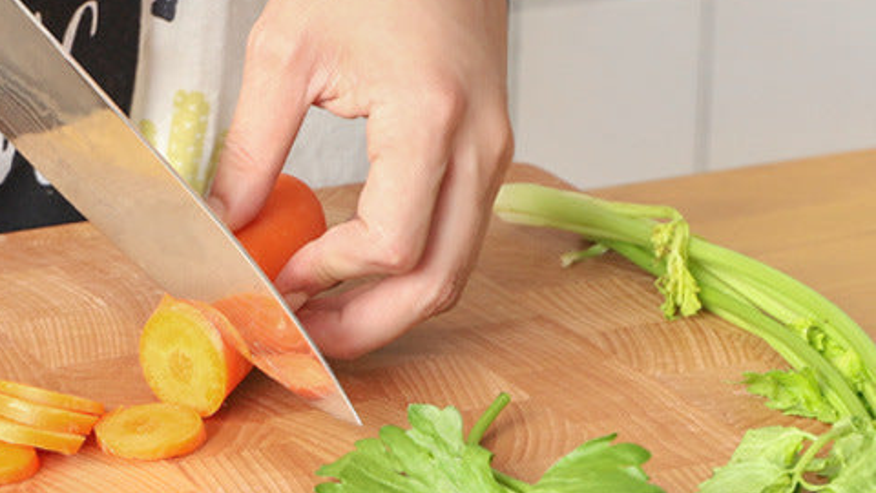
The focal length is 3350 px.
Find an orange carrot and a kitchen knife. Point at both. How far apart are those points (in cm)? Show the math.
Orange carrot: at (219, 331), depth ≈ 99.7 cm
Kitchen knife: at (108, 167), depth ≈ 100.7 cm
Offset across the image ≈ 5.9 cm
Depth offset = 100.7 - 99.7 = 1.0 cm
Total distance = √(offset across the image² + depth offset²) = √(5.9² + 1.0²) = 6.0 cm
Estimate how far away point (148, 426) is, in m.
0.979
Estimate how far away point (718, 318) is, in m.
1.077
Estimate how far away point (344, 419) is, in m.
1.002
